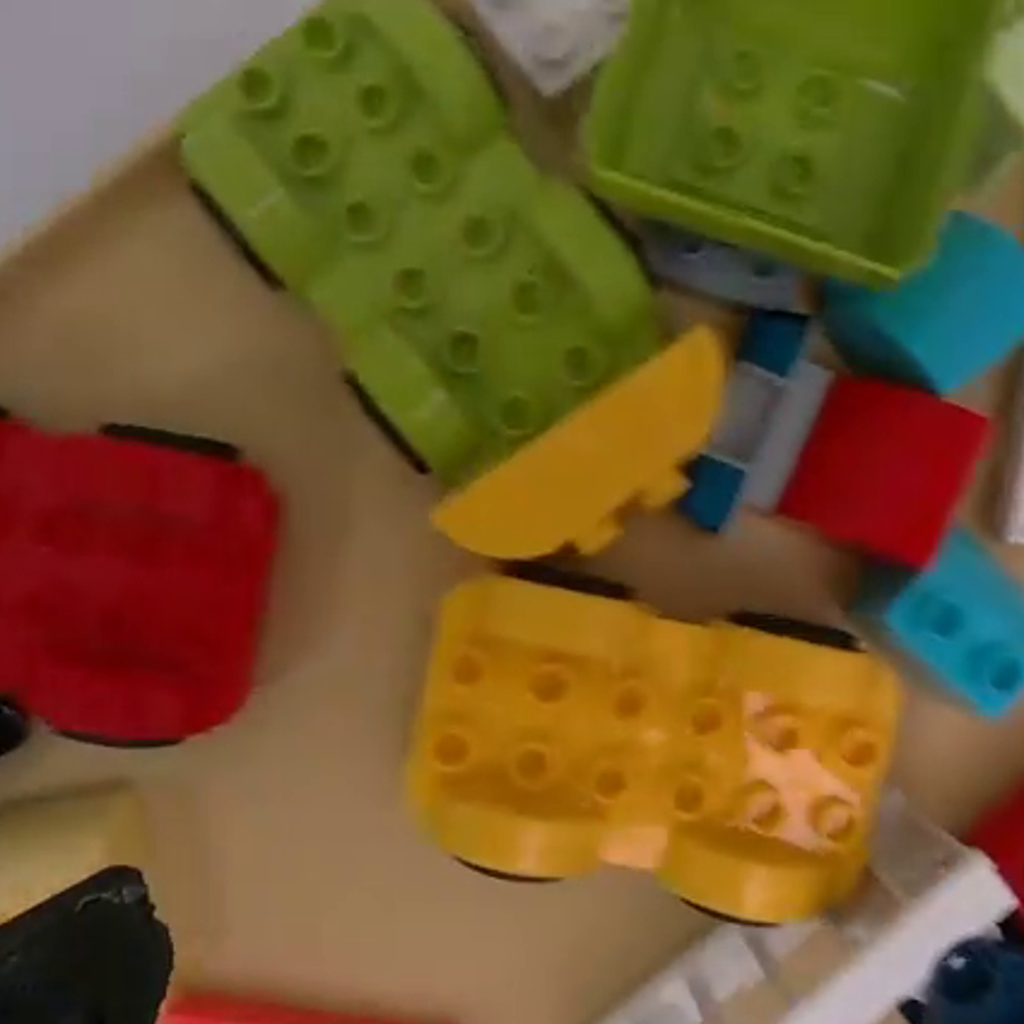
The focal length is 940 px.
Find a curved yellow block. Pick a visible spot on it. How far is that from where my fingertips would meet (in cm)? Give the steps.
Where the fingertips would meet: pixel (615, 926), depth ≈ 9.5 cm
Curved yellow block: pixel (579, 454), depth ≈ 17.8 cm
Ahead = object depth - fingertip depth = 17.8 - 9.5 = 8.3 cm
Right of the fingertips ≈ -0.6 cm
Down from the fingertips ≈ -5.9 cm
Straight-line distance = sqrt(ahead^2 + right^2 + down^2) = sqrt(8.3^2 + (-0.6)^2 + (-5.9)^2) = 10.2 cm
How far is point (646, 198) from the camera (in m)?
0.167
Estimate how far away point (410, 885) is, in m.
0.212
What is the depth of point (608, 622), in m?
0.186
